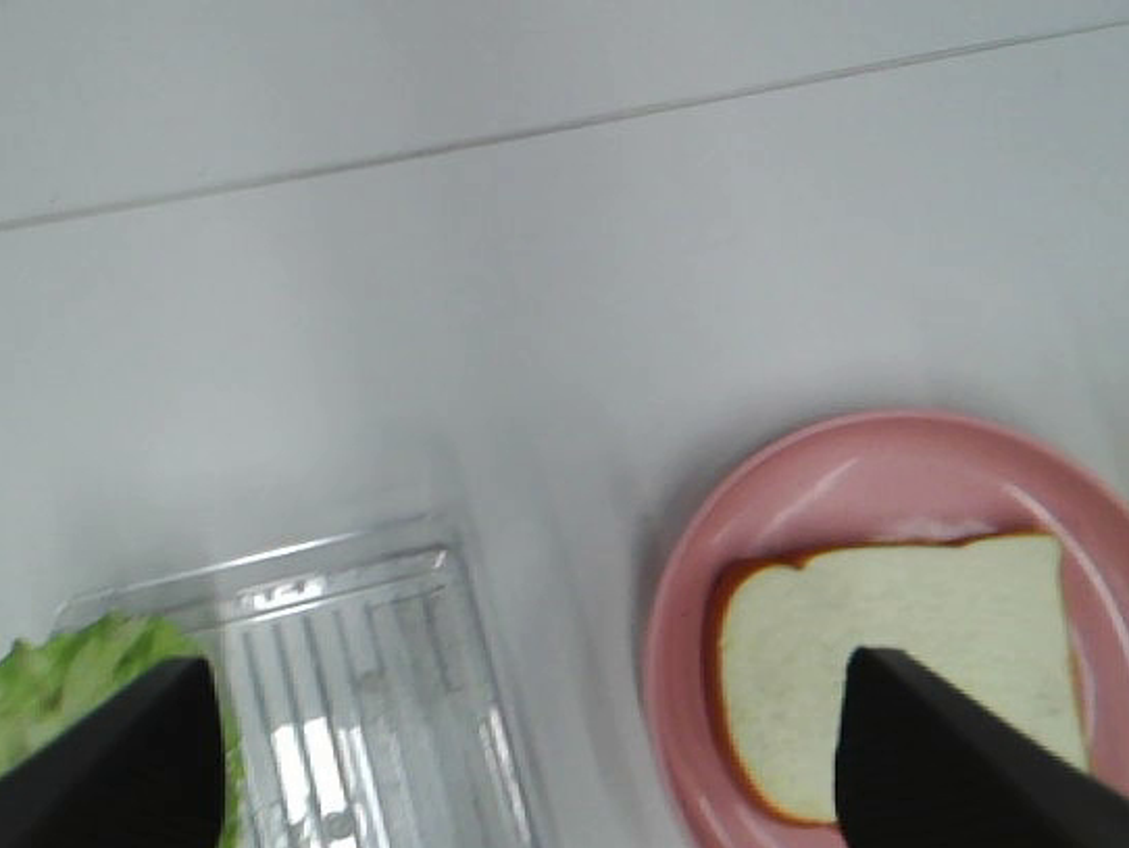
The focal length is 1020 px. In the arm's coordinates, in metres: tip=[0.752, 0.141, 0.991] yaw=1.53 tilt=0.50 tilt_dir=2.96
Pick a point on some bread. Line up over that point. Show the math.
Bread: pixel (973, 609)
Going straight down, the gripper lands at: (455, 634)
Offset right in the image ≈ 0.188 m
Offset up in the image ≈ 0.012 m
Image right, in the arm's axes = (cos(yaw), sin(yaw)) = (cos(1.53), sin(1.53)) = (0.041, 0.999)
Image up, in the arm's axes = (-sin(yaw), cos(yaw)) = (-0.999, 0.041)
Move = offset right * image right + offset up * image up = 0.188 * (0.041, 0.999) + 0.012 * (-0.999, 0.041) = (-0.004, 0.188) m
Target = tip + move = (0.752, 0.141) + (-0.004, 0.188) = (0.748, 0.329) m
Length of the move = sqrt((-0.004)^2 + 0.188^2) = 0.188 m
Lined up already (within 0.02 m)? 0.188 >= 0.02, so no
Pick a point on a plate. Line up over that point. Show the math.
Plate: pixel (894, 474)
Going straight down, the gripper lands at: (455, 634)
Offset right in the image ≈ 0.167 m
Offset up in the image ≈ 0.063 m
Image right, in the arm's axes = (cos(yaw), sin(yaw)) = (cos(1.53), sin(1.53)) = (0.041, 0.999)
Image up, in the arm's axes = (-sin(yaw), cos(yaw)) = (-0.999, 0.041)
Move = offset right * image right + offset up * image up = 0.167 * (0.041, 0.999) + 0.063 * (-0.999, 0.041) = (-0.056, 0.169) m
Target = tip + move = (0.752, 0.141) + (-0.056, 0.169) = (0.696, 0.310) m
Length of the move = sqrt((-0.056)^2 + 0.169^2) = 0.178 m
Lined up already (within 0.02 m)? 0.178 >= 0.02, so no
